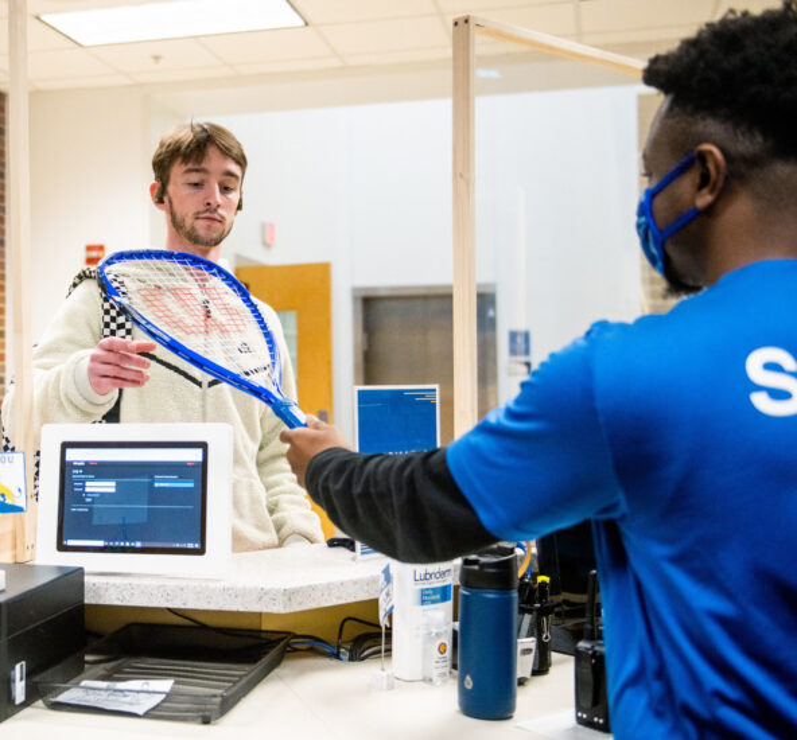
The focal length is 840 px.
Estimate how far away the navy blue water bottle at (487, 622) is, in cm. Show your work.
Edges: (488, 549), (486, 720)
Real size ≈ 26.0 cm
Apparent size = sqrt((488 - 486)^2 + (720 - 549)^2) = 171 px
Depth = focal length * real size / apparent size = 840 * 26.0 / 171 = 127.7 cm
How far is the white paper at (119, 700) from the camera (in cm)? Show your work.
Edges: (54, 698), (165, 697)
Real size ≈ 17.3 cm
Apparent size = sqrt((165 - 54)^2 + (698 - 697)^2) = 111 px
Depth = focal length * real size / apparent size = 840 * 17.3 / 111 = 130.9 cm
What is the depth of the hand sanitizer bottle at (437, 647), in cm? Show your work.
Edges: (438, 609), (436, 684)
Real size ≈ 12.6 cm
Apparent size = sqrt((438 - 436)^2 + (684 - 609)^2) = 75 px
Depth = focal length * real size / apparent size = 840 * 12.6 / 75 = 141.1 cm
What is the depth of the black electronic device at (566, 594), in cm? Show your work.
Edges: (556, 531), (572, 655)
Real size ≈ 24.1 cm
Apparent size = sqrt((572 - 556)^2 + (655 - 531)^2) = 125 px
Depth = focal length * real size / apparent size = 840 * 24.1 / 125 = 162.0 cm
